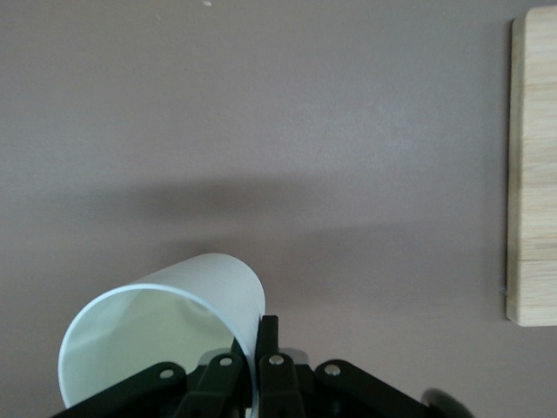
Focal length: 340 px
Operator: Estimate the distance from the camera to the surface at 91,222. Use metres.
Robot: 0.281 m
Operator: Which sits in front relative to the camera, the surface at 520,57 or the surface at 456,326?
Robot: The surface at 520,57
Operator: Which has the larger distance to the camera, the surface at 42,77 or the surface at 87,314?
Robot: The surface at 42,77
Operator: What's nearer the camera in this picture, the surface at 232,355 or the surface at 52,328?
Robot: The surface at 232,355
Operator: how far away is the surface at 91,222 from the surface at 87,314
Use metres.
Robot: 0.175 m
